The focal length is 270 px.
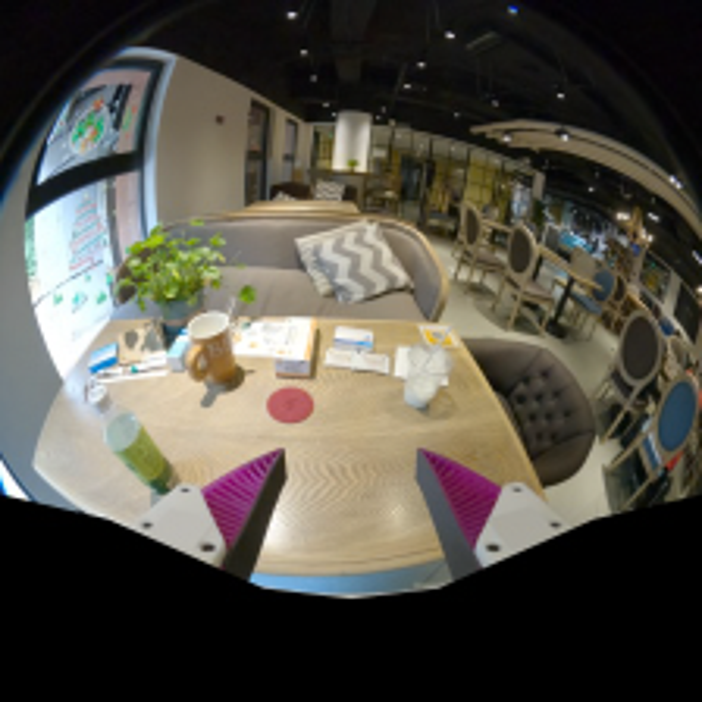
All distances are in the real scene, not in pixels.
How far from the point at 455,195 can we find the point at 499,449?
20.307ft

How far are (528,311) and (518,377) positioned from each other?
2.282 meters

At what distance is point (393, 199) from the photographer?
4.524 m

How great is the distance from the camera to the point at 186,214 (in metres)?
1.787

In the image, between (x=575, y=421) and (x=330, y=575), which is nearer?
(x=330, y=575)

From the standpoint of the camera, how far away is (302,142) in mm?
4475

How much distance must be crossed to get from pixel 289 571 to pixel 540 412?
88.9 centimetres

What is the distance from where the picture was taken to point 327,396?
0.535 metres

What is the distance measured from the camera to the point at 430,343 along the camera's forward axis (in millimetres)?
718

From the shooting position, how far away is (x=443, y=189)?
503.5cm

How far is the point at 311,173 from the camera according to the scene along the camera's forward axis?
3.716 m

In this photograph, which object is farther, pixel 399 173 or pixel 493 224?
pixel 399 173

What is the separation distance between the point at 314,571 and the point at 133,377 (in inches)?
22.40

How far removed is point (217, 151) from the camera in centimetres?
195.9

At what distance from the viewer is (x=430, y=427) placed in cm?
49.2

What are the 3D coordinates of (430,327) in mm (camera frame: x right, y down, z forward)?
(230, -65, 784)

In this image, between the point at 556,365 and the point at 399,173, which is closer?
the point at 556,365

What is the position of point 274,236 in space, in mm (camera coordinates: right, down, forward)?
(-452, -650, 1439)

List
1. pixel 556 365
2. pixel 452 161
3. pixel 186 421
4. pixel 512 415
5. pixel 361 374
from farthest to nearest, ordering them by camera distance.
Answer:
pixel 452 161 → pixel 512 415 → pixel 556 365 → pixel 361 374 → pixel 186 421

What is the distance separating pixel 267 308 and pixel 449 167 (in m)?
5.759

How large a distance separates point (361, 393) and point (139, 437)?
0.417 m

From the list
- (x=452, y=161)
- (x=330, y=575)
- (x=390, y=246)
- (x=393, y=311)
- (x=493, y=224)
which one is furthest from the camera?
(x=452, y=161)

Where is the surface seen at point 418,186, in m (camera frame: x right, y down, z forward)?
(1.420, -3.530, 5.045)
